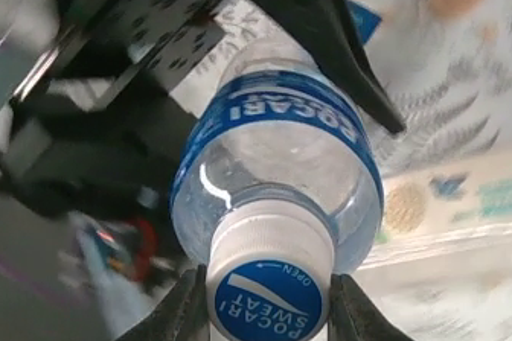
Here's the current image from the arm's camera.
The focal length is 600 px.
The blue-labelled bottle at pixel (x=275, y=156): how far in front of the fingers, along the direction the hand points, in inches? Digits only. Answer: 1.3
